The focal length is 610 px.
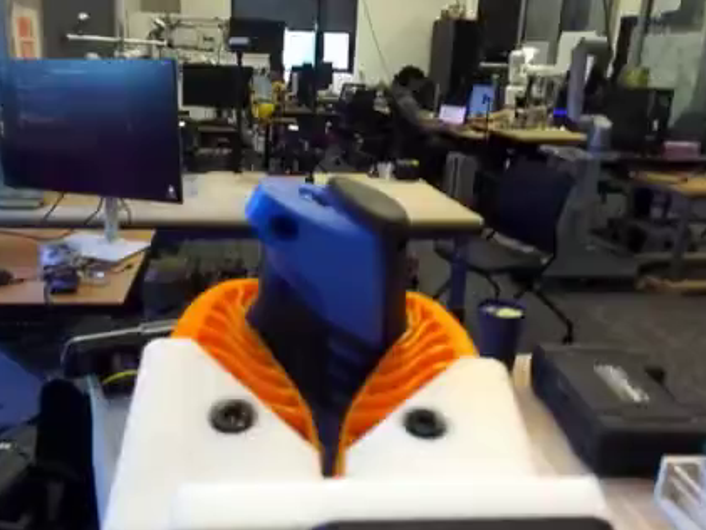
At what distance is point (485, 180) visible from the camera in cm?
411.8

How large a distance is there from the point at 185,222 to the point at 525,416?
118.4 centimetres

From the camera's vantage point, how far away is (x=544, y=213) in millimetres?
2555

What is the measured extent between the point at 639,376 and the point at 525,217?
186.6 centimetres

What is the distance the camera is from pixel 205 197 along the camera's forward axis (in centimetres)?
198.1

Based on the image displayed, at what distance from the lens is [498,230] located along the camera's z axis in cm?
278.2

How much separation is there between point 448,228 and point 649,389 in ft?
3.737

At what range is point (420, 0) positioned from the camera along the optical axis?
6.232m

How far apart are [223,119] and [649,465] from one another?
3.965 metres

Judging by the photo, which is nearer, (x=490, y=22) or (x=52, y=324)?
(x=52, y=324)

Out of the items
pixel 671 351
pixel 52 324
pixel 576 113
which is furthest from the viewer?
pixel 576 113

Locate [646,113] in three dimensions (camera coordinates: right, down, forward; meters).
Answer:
(2.159, -1.124, 4.623)

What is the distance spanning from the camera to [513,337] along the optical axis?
0.891m

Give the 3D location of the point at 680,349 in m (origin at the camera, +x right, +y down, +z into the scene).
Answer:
(1.603, 0.416, 3.120)

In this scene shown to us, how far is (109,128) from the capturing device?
1.455m

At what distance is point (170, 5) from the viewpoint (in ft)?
18.959

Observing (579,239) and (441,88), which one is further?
(441,88)

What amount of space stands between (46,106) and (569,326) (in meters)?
2.546

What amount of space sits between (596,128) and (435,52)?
226.6 centimetres

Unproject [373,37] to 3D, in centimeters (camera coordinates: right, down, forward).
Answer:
(20.3, -233.6, 626.1)

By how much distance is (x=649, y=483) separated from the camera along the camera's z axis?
28.23 inches

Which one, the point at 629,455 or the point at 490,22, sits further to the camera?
the point at 490,22

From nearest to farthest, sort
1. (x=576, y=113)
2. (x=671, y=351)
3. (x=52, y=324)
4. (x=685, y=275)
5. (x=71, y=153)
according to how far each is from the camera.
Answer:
(x=52, y=324) → (x=71, y=153) → (x=671, y=351) → (x=685, y=275) → (x=576, y=113)
